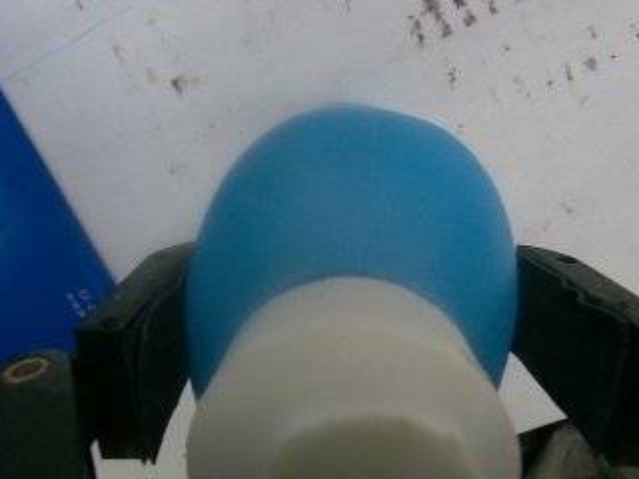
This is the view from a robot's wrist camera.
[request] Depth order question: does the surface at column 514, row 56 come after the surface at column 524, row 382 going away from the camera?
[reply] No
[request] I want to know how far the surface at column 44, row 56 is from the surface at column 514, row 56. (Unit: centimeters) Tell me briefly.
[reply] It comes to 22.6 centimeters.
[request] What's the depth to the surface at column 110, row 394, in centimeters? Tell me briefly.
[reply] Roughly 7.0 centimeters.
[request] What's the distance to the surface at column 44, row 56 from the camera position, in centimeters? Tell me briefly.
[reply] 20.9 centimeters, roughly.
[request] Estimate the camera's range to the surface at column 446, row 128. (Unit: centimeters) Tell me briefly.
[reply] Close to 21.1 centimeters.
